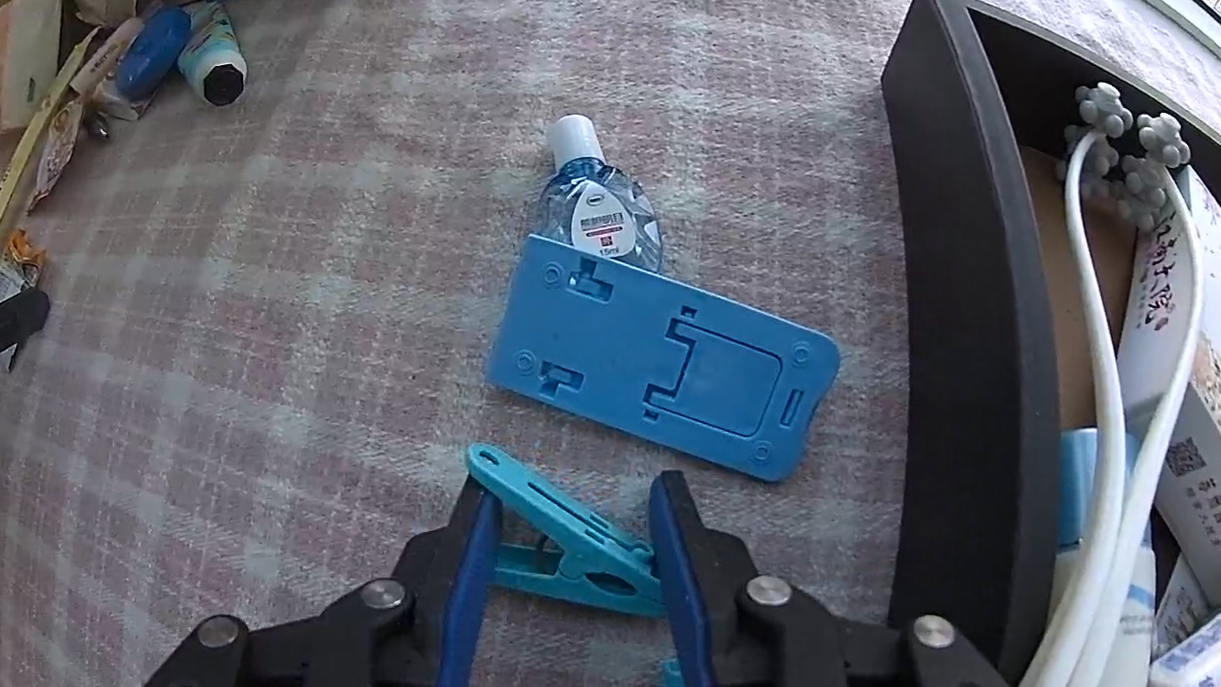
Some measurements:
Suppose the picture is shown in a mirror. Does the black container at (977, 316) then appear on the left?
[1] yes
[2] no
1
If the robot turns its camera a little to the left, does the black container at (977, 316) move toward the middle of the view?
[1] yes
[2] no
2
